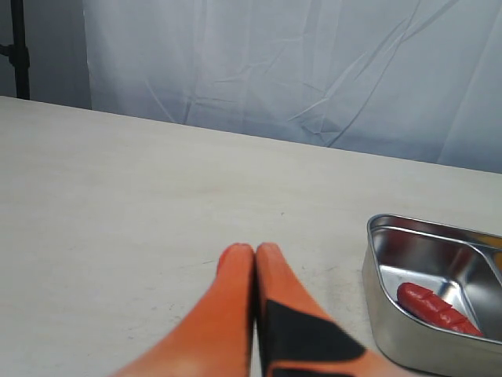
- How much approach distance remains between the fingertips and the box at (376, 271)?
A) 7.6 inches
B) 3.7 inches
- A) 7.6 inches
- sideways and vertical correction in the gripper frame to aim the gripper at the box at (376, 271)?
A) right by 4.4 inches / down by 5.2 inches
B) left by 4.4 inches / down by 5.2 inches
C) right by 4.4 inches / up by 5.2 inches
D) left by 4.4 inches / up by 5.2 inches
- A) right by 4.4 inches / down by 5.2 inches
